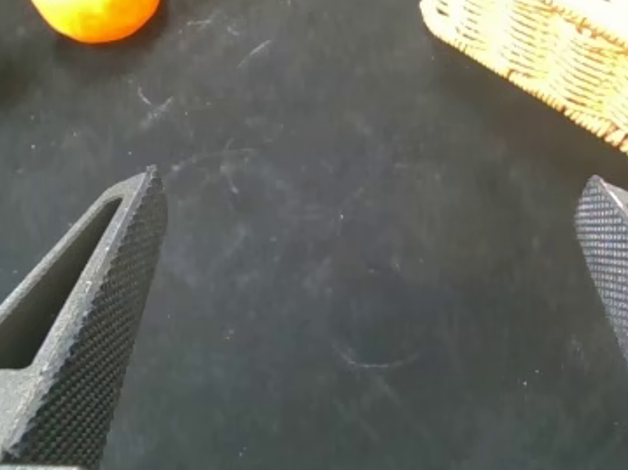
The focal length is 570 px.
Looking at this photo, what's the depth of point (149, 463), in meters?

0.252 m

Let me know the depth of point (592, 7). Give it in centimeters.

20.7 cm

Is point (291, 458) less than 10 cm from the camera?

no

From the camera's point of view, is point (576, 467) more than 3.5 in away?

yes

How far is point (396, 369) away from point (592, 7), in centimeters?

16.3 cm

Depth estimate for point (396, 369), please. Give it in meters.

0.245 m

